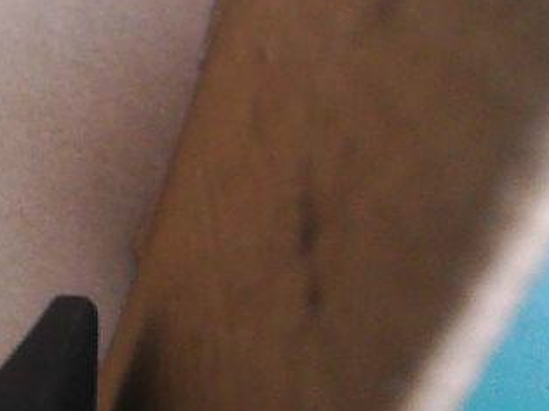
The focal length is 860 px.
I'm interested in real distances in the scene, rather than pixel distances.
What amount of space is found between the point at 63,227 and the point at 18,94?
0.025m

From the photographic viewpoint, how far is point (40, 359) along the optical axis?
3.83 inches

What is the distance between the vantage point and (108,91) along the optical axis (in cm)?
13.5

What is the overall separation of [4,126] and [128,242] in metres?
0.029

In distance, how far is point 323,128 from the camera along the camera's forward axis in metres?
0.077

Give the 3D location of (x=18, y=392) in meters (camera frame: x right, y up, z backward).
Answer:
(-0.027, -0.020, -0.091)

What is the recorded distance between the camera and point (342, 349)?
6.5 centimetres

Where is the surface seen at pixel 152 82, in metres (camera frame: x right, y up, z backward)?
(-0.019, 0.020, -0.135)

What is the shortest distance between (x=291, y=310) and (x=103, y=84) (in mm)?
73

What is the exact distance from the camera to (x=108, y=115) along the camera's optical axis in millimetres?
137

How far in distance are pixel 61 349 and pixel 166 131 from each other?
49 millimetres

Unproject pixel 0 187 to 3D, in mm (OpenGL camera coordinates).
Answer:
(-46, 3, -141)

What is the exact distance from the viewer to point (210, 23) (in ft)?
0.431

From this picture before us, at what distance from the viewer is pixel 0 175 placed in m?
0.141

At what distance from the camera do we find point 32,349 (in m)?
0.100

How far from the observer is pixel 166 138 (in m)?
0.139

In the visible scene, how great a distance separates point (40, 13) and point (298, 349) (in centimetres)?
8.1

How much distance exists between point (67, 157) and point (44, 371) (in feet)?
0.173
